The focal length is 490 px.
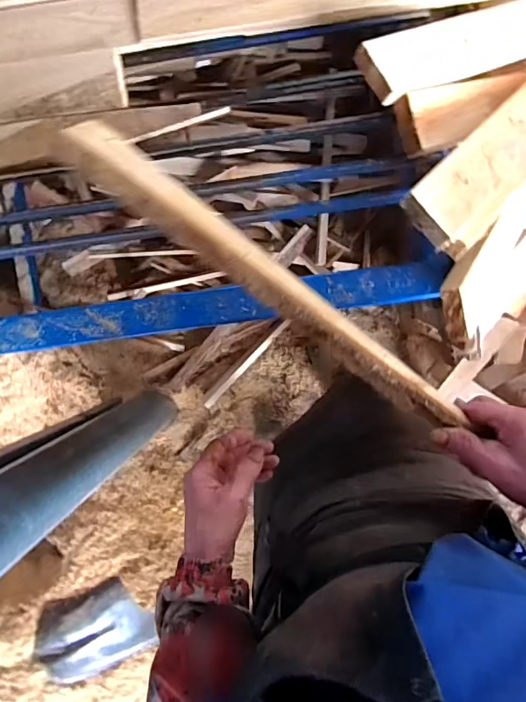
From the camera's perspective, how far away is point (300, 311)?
1.394ft

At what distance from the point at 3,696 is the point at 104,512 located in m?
0.550

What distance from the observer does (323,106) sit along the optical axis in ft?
4.167

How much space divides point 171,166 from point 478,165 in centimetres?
79.4

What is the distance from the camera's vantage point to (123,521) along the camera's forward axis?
1.375 m

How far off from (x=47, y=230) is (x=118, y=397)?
48.8cm

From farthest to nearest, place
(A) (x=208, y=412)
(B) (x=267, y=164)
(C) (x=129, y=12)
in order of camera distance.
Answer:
(A) (x=208, y=412) > (B) (x=267, y=164) > (C) (x=129, y=12)

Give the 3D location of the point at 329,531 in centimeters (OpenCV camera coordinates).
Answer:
(6.5, 17.5, 47.7)

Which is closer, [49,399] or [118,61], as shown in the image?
[118,61]

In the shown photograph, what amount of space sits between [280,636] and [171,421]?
101.4 centimetres

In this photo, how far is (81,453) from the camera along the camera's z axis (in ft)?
2.540

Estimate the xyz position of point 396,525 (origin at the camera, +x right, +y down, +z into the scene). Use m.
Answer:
(0.127, 0.166, 0.469)

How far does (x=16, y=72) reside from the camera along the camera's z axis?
490mm

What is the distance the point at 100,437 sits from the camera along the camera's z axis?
2.801 ft

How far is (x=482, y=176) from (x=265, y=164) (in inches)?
34.48

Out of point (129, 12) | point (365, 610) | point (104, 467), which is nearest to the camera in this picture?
point (365, 610)

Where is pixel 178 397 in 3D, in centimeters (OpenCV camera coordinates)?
(-23.1, 12.9, 135.1)

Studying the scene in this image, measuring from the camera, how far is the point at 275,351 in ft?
4.429

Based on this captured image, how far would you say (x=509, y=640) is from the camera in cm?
27.0

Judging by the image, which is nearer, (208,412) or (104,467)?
(104,467)

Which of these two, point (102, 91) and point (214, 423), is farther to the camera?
point (214, 423)

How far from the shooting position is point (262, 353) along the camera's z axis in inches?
53.27

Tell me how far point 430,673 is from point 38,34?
0.615 metres
